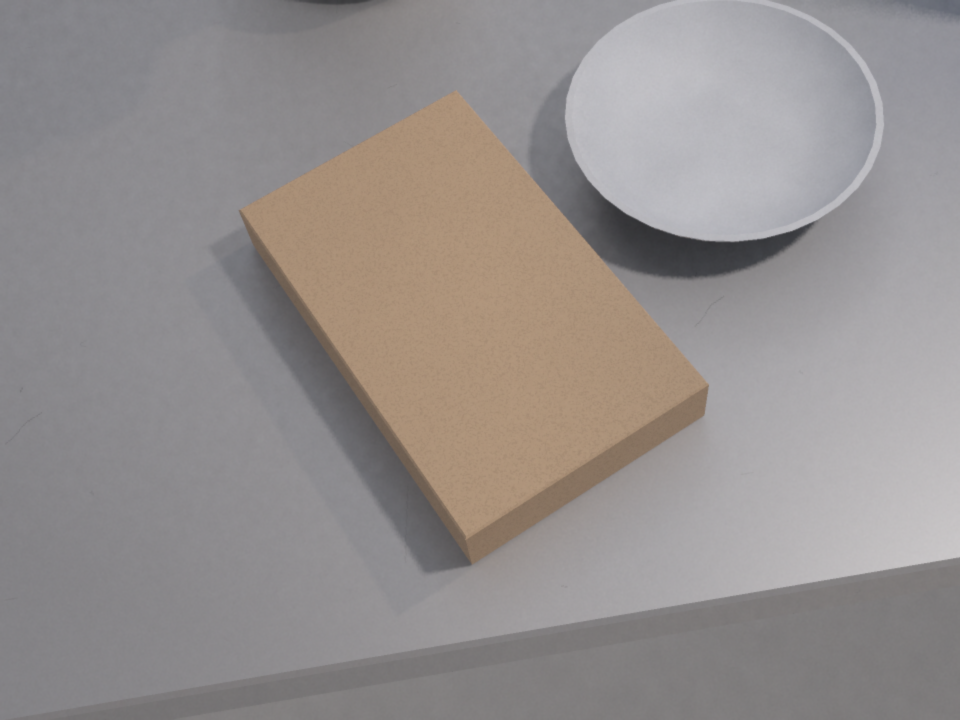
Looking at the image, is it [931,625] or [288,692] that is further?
[931,625]

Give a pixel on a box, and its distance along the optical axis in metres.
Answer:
(473, 322), 0.498 metres

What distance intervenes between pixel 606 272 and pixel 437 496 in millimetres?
113

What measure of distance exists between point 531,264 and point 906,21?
22.4cm

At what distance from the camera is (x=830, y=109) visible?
0.553m

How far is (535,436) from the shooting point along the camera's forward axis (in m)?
0.472

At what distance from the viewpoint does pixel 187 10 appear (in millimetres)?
630

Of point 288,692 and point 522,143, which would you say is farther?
point 522,143

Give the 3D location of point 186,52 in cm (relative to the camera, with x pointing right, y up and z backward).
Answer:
(-14.0, 14.7, -61.6)

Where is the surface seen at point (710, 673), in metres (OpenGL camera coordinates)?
(0.218, -0.297, -1.224)

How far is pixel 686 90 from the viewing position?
22.60 inches

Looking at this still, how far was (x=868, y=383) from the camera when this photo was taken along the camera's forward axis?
19.73 inches

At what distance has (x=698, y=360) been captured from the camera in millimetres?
512

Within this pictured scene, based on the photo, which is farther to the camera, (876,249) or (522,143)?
(522,143)

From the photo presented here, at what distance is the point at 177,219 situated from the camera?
568mm

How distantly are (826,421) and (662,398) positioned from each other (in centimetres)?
6.9

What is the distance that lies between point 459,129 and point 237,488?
0.576ft

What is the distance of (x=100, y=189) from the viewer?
58.0cm
